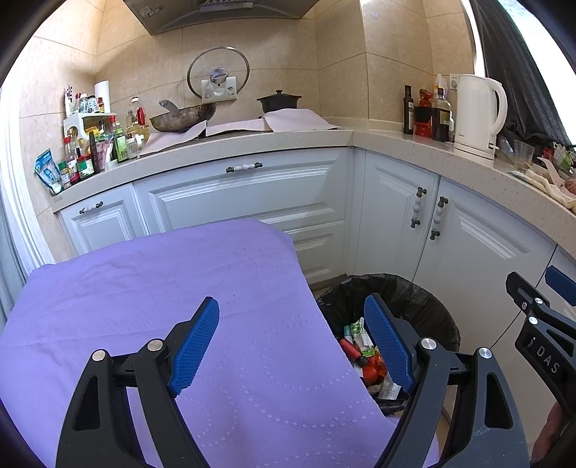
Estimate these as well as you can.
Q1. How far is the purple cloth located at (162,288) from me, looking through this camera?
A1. around 12.2 in

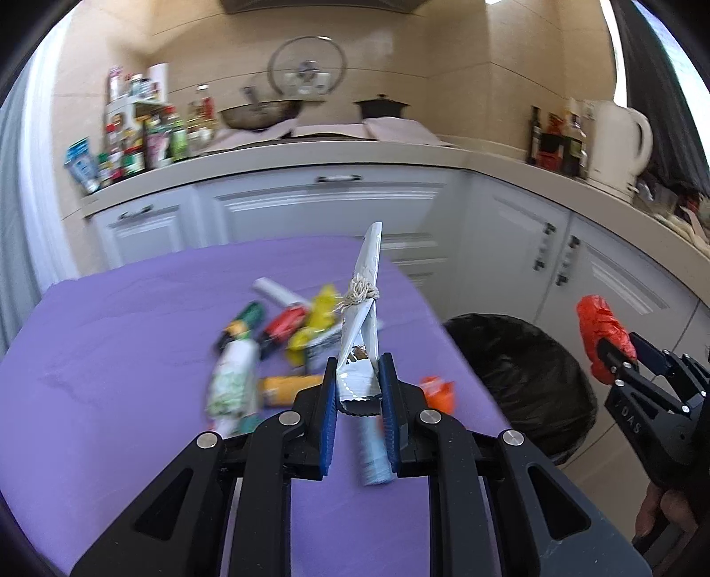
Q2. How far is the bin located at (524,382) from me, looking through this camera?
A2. around 15.0 in

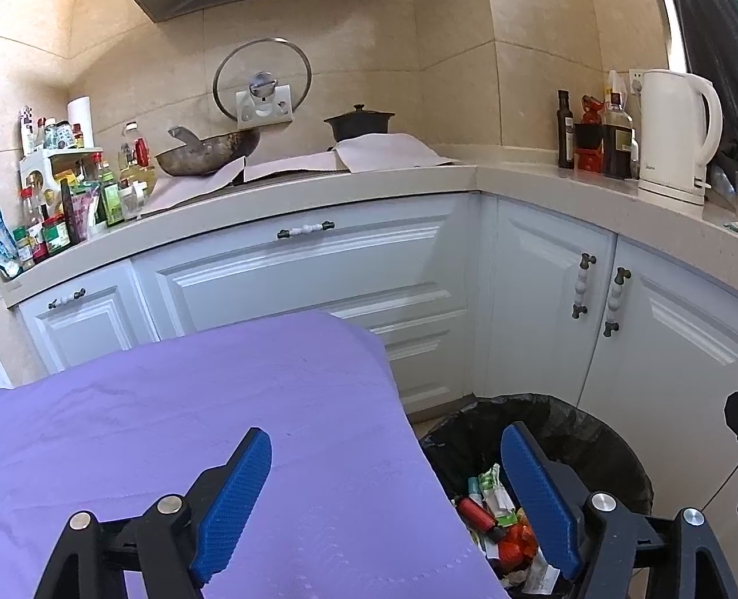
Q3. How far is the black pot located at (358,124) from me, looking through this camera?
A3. around 34.6 in

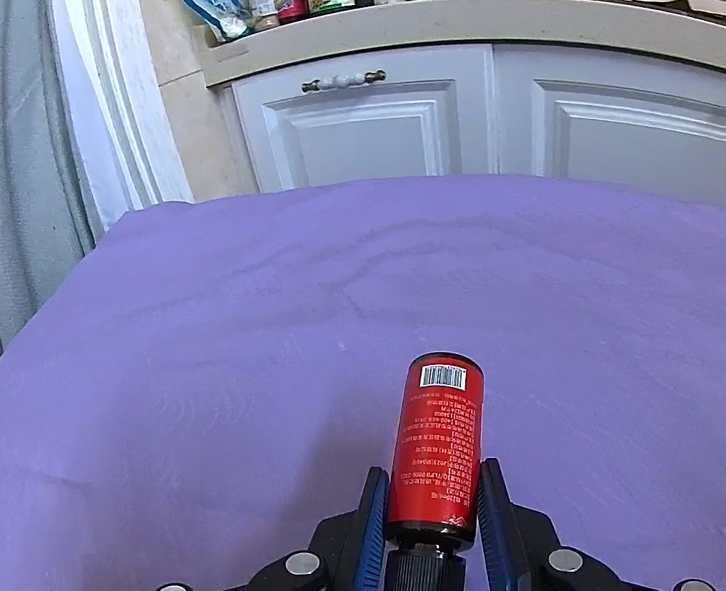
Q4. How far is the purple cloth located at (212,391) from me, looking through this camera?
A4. around 8.1 in

